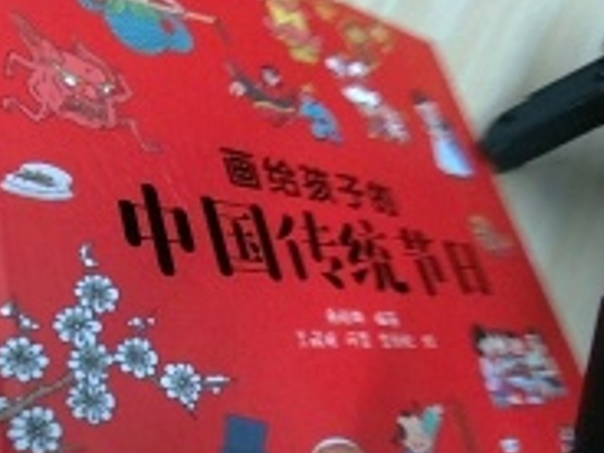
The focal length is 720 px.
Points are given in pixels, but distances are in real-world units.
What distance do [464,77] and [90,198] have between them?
0.191m

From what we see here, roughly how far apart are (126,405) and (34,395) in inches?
0.50

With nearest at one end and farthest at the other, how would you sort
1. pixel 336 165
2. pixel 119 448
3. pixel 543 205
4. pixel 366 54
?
pixel 119 448
pixel 336 165
pixel 366 54
pixel 543 205

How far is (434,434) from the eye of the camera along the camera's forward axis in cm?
13.9

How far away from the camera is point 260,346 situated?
115mm

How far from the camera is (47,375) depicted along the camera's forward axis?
0.083m

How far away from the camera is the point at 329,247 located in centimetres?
15.2

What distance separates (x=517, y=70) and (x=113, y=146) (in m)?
0.196

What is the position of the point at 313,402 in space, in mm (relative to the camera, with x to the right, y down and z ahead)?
(2, 29, 117)

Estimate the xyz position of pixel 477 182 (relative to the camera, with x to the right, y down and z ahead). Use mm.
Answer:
(50, -13, 221)

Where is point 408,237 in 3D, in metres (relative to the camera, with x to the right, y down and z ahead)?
(0.025, 0.003, 0.179)

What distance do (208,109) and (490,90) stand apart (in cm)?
14.8

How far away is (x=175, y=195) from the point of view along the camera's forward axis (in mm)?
120

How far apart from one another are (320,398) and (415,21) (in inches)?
7.50

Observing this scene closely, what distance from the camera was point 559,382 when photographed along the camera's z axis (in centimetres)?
19.0

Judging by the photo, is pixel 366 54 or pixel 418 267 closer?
pixel 418 267

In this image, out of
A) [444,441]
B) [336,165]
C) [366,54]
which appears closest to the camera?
[444,441]

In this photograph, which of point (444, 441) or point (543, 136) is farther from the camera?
point (543, 136)

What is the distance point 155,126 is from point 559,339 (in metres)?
0.131

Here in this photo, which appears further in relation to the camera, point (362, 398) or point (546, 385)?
point (546, 385)

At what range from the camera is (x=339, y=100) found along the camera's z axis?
191mm

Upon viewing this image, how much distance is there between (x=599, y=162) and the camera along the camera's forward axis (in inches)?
10.16

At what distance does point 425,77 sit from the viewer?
23.4cm
